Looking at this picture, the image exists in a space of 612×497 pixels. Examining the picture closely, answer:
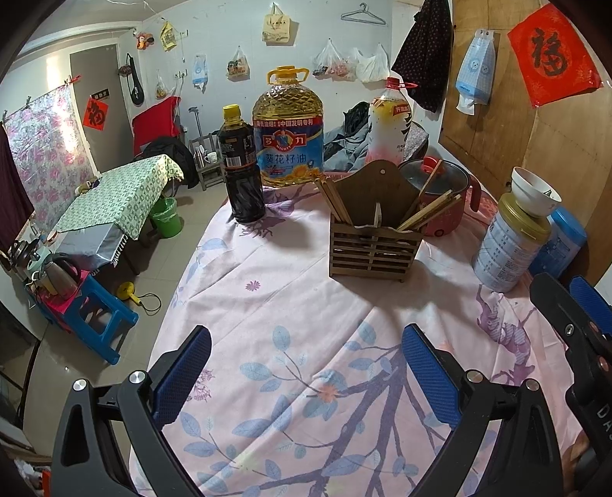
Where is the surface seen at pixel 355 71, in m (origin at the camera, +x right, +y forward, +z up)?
(0.478, 1.815, 1.736)

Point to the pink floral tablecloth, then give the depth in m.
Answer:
[291,307], 0.379 m

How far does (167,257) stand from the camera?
5.057 ft

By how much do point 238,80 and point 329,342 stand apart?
8.550 ft

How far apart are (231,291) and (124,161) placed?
2.847 meters

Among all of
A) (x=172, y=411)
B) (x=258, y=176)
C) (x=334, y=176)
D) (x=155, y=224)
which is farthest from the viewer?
(x=155, y=224)

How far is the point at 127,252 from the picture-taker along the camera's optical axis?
1.562m

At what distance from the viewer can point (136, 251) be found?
5.203ft

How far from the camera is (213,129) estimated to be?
234.2cm

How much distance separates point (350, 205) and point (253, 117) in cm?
32.5

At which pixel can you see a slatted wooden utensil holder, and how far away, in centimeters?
(374, 245), 35.9 centimeters

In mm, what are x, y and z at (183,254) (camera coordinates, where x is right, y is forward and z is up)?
(-888, 1564, -32)

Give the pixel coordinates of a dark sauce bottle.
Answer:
(241,168)

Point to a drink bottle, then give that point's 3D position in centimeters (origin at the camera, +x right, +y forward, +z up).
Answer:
(387, 122), at (18.4, 46.4, 29.0)

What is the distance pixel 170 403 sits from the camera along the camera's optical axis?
64 mm

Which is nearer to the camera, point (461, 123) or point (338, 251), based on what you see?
point (338, 251)

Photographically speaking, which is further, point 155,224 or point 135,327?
point 155,224

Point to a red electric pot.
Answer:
(441,187)

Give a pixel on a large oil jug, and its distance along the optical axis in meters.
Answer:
(289,129), 0.473 meters

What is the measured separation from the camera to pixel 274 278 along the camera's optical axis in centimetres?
42.2

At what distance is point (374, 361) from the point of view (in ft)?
1.003

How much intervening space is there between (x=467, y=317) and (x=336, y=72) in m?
2.368

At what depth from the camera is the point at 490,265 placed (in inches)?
14.48
